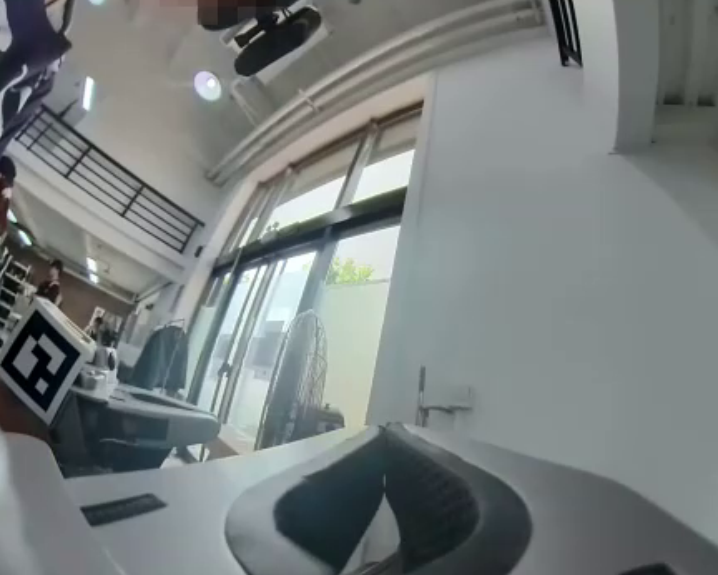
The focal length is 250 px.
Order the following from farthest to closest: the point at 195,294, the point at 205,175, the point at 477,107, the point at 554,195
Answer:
1. the point at 205,175
2. the point at 195,294
3. the point at 477,107
4. the point at 554,195

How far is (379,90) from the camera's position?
3.007m

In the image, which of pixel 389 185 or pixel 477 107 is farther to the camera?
pixel 389 185

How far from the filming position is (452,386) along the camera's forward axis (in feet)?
2.860

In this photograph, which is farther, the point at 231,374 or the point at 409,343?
the point at 231,374

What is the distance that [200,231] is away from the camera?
4.953m

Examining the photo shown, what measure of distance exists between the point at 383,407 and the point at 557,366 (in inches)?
27.22

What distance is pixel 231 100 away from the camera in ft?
13.875

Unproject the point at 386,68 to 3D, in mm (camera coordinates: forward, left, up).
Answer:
(2810, -310, 2975)

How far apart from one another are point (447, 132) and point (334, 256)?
1432 mm

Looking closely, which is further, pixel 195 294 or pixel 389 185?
pixel 195 294

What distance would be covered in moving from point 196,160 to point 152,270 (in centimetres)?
259.3

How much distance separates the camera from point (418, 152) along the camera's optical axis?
1.759m

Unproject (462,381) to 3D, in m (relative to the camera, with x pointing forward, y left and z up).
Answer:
(0.859, -0.387, -0.353)

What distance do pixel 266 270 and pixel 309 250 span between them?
2.418 feet

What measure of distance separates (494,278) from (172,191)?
6.060m

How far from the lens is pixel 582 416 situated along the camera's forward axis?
1.868 feet

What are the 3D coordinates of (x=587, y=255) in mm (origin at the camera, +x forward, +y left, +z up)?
(780, -913, 142)

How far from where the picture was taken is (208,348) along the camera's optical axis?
3067 mm

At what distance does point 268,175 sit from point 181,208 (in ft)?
6.561

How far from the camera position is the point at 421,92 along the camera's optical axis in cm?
288.5

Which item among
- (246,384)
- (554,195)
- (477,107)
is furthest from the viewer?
(246,384)

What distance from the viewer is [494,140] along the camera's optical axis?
1379 millimetres
